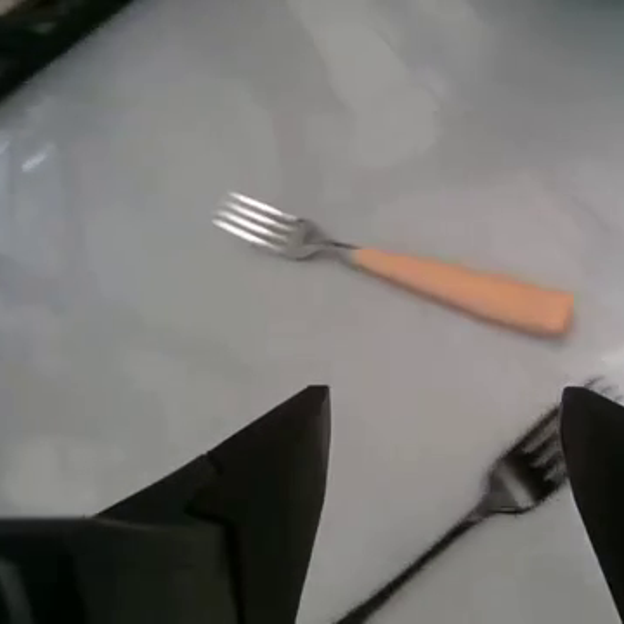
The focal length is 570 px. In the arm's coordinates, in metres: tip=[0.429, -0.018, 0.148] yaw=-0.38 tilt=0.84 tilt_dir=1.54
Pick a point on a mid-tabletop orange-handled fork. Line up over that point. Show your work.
Mid-tabletop orange-handled fork: pixel (399, 271)
Where the gripper would land: (545, 489)
Offset right in the picture ≈ -0.059 m
Offset up in the picture ≈ 0.107 m
Picture right, in the arm's axes = (cos(yaw), sin(yaw)) = (cos(-0.38), sin(-0.38)) = (0.929, -0.371)
Picture up, in the arm's axes = (-sin(yaw), cos(yaw)) = (0.371, 0.929)
Move = offset right × picture right + offset up × picture up = -0.059 × (0.929, -0.371) + 0.107 × (0.371, 0.929) = (-0.015, 0.121) m
Target = tip + move = (0.429, -0.018) + (-0.015, 0.121) = (0.414, 0.103) m
Distance to move = √((-0.015)² + 0.121²) = 0.122 m
Lined up to begin with (within 0.02 m)? 0.122 ≥ 0.02, so no
